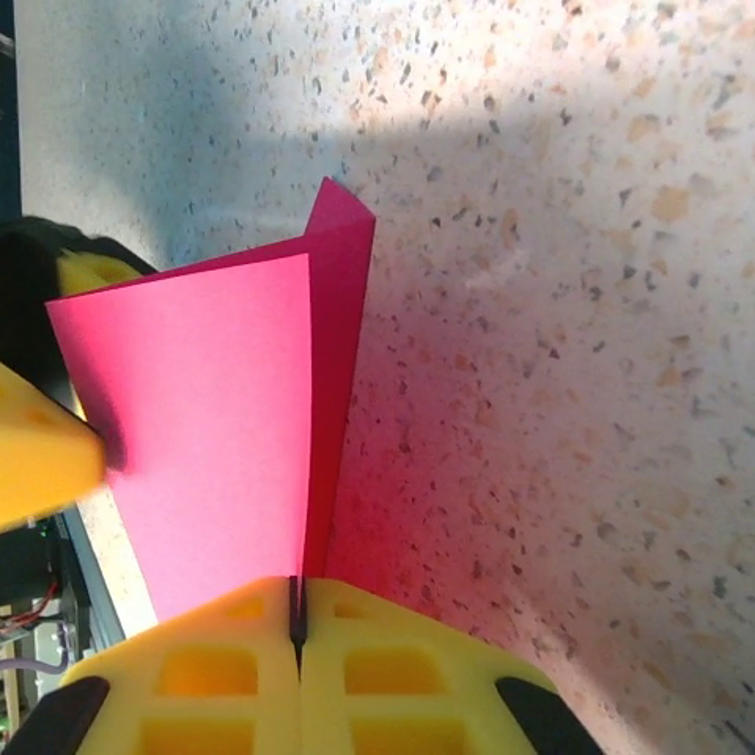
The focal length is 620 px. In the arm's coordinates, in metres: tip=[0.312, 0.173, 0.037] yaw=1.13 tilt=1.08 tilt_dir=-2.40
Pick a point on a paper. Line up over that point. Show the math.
Paper: at (211, 368)
Going straight down, the gripper lands at: (459, 566)
Gap right in the image ≈ -0.023 m
Gap up in the image ≈ 0.035 m
Image right, in the arm's axes = (cos(yaw), sin(yaw)) = (cos(1.13), sin(1.13)) = (0.427, 0.904)
Image up, in the arm's axes = (-sin(yaw), cos(yaw)) = (-0.904, 0.427)
Move = gap right × image right + gap up × image up = -0.023 × (0.427, 0.904) + 0.035 × (-0.904, 0.427) = (-0.041, -0.006) m
Target = tip + move = (0.312, 0.173) + (-0.041, -0.006) = (0.271, 0.167) m
Length of the move = √((-0.041)² + (-0.006)²) = 0.041 m
Already lined up (within 0.02 m)? 0.041 ≥ 0.02, so no
